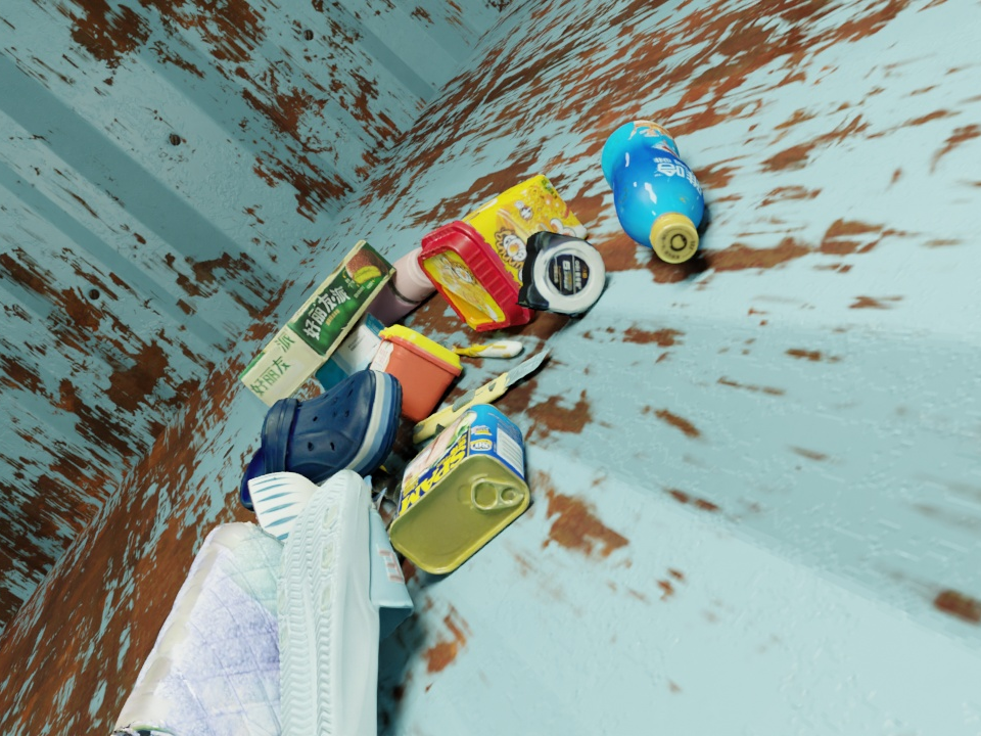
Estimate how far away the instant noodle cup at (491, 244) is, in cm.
89.4
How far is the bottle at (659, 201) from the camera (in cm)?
72.8
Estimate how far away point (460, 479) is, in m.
0.64
